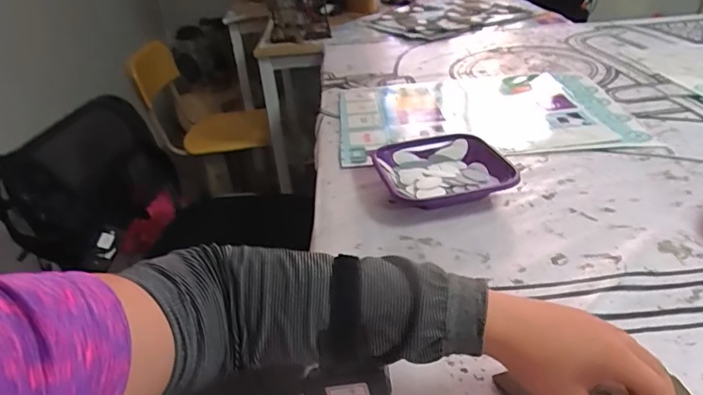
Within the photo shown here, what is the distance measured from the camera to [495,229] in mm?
661

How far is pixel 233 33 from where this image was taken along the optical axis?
89.71 inches

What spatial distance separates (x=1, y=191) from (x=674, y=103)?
52.05 inches

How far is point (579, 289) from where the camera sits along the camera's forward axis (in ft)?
1.793

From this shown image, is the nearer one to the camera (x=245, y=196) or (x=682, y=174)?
(x=682, y=174)

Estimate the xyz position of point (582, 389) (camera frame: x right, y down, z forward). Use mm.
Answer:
(169, 140, 359)

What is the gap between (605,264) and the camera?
22.88 inches

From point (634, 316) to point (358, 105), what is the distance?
73.4 cm

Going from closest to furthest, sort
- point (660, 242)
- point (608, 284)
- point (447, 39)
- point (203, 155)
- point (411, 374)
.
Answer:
1. point (411, 374)
2. point (608, 284)
3. point (660, 242)
4. point (447, 39)
5. point (203, 155)

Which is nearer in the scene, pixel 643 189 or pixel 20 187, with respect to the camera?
pixel 643 189

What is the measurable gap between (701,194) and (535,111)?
64.8 cm

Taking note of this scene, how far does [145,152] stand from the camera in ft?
3.896

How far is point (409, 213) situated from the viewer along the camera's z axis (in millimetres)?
707

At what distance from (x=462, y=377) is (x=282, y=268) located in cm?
21.2

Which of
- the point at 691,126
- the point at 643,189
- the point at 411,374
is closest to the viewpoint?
the point at 411,374

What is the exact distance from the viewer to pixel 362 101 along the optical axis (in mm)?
1127

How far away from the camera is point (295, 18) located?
1862 millimetres

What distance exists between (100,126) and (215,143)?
0.808 meters

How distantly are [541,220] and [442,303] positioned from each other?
1.192 ft

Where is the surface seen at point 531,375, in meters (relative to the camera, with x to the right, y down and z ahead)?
(0.134, 0.133, 0.366)

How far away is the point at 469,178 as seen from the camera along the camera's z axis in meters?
0.745

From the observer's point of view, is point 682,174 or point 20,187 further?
point 20,187

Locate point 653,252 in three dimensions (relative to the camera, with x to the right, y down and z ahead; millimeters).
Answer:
(363, 66, 589)
